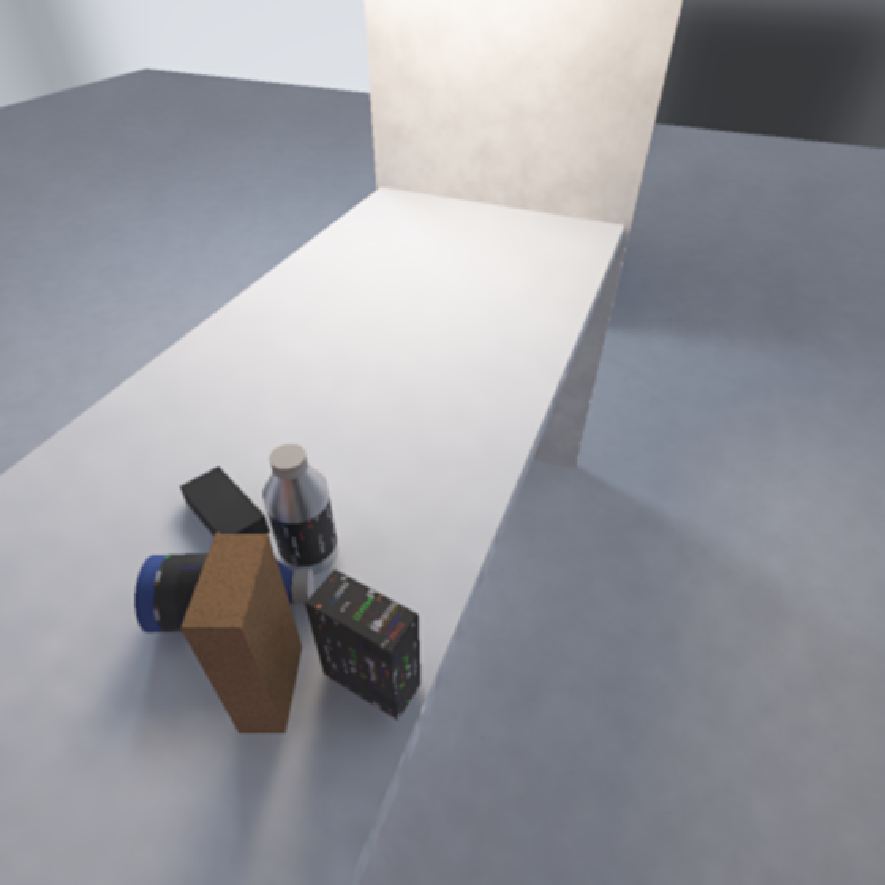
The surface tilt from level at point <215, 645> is 90 deg.
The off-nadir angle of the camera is 47 deg.
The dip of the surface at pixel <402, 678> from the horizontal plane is 90 deg.
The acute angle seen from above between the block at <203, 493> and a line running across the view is 47 deg.
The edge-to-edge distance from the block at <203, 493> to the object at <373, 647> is 15.0 cm.
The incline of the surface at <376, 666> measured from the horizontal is 90 deg.
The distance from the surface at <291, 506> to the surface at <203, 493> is 15.5 cm.
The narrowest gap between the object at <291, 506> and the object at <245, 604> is 7.2 cm.
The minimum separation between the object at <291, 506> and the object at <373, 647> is 7.8 cm.
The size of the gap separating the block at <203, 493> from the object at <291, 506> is 2.2 cm.
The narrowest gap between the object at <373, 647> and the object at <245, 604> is 2.2 cm.
